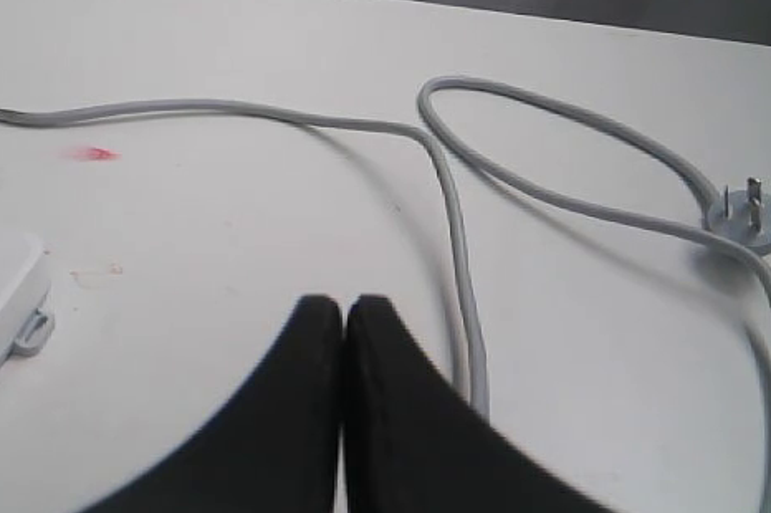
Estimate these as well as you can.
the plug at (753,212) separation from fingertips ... 36.9 cm.
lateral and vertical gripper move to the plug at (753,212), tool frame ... 21.8 cm right, then 9.5 cm down.
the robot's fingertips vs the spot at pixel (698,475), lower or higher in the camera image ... Higher.
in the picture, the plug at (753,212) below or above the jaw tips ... Above.
